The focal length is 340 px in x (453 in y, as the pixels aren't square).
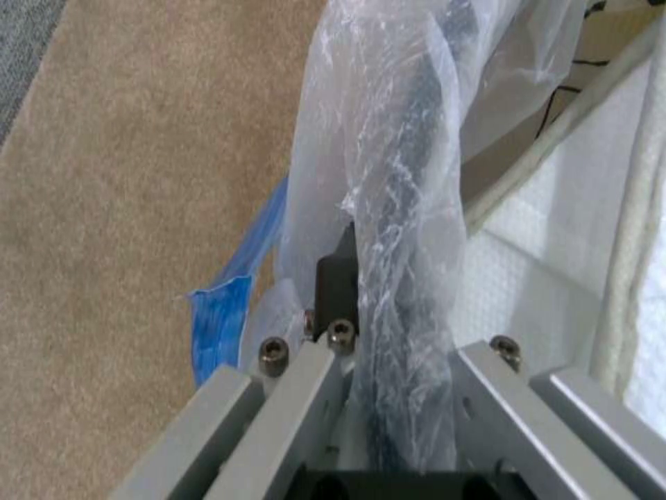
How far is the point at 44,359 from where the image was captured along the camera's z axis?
14.02 inches

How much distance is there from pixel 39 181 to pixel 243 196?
0.755 feet

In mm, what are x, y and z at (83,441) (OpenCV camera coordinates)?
(-257, 147, 347)

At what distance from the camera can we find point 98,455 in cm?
34.7

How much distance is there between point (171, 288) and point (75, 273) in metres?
0.104

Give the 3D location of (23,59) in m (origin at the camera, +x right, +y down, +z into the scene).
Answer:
(-0.380, -0.179, 0.414)

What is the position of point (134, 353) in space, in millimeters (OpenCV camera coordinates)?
(-216, 83, 368)

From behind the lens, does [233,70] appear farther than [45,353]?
Yes

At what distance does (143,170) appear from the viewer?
1.320 feet

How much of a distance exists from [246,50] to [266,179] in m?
0.138

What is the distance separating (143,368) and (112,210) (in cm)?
14.2

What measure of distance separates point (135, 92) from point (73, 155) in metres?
0.091

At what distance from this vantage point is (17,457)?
0.338 meters

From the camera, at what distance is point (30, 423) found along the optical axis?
0.345 m

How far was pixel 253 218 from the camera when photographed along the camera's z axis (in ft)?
1.344

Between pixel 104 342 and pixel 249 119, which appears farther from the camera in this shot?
pixel 249 119

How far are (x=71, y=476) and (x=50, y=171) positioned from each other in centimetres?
25.4

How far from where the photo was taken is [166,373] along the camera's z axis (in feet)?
1.211

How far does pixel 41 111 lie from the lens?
399 millimetres

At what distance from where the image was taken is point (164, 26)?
43.5cm
